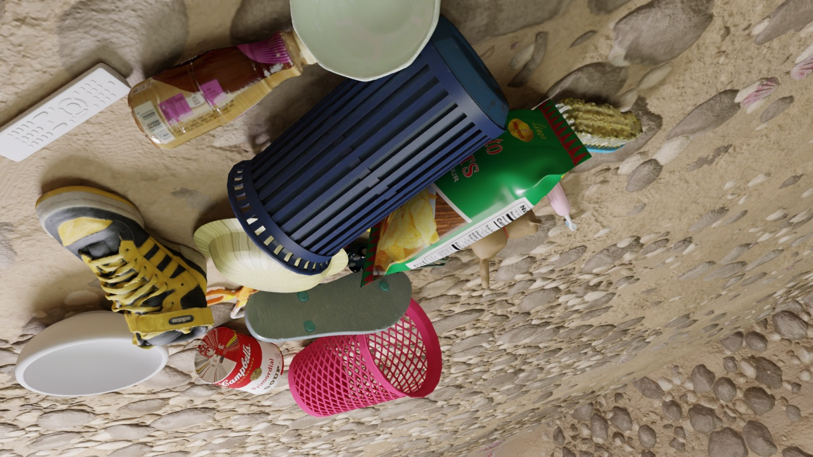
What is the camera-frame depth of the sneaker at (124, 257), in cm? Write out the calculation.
Opposite edges: (72, 186), (193, 339)
Real size parallel to the image plane ≈ 21.0 cm
Size in the image = √((193 - 72)² + (339 - 186)²) = 195 px
Focal length ≈ 580 px
Depth = focal length · real size / size in the image = 580 · 21.0 / 195 = 62.5 cm
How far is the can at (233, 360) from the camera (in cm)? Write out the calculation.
Opposite edges: (196, 349), (283, 370)
Real size parallel to the image plane ≈ 14.2 cm
Size in the image = √((283 - 196)² + (370 - 349)²) = 89 px
Depth = focal length · real size / size in the image = 580 · 14.2 / 89 = 92.5 cm
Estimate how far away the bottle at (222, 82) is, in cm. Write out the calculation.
Opposite edges: (137, 124), (304, 46)
Real size parallel to the image plane ≈ 15.4 cm
Size in the image = √((304 - 137)² + (124 - 46)²) = 184 px
Depth = focal length · real size / size in the image = 580 · 15.4 / 184 = 48.5 cm
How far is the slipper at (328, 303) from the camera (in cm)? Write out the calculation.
Opposite edges: (244, 314), (411, 298)
Real size parallel to the image plane ≈ 24.2 cm
Size in the image = √((411 - 244)² + (314 - 298)²) = 168 px
Depth = focal length · real size / size in the image = 580 · 24.2 / 168 = 83.5 cm
